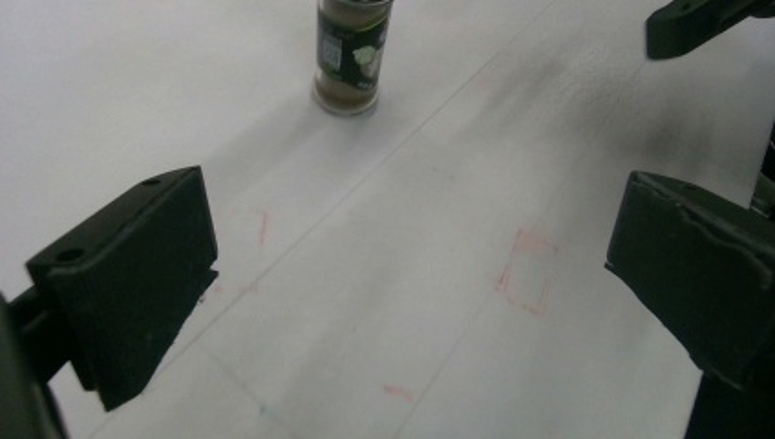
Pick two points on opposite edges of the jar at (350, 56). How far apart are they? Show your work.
Real size ~ 3.4 cm
Opposite edges: (316, 55), (380, 58)
Size in the image = sqrt((380 - 316)**2 + (58 - 55)**2) = 64 px
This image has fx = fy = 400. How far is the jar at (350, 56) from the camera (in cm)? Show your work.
Distance from the camera = focal length * real size / size in the image = 400 * 3.4 / 64 = 21.2 cm
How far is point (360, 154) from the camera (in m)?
0.23
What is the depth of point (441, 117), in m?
0.26
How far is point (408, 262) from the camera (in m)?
0.21
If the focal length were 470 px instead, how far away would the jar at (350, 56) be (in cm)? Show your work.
Distance from the camera = focal length * real size / size in the image = 470 * 3.4 / 64 = 25.0 cm
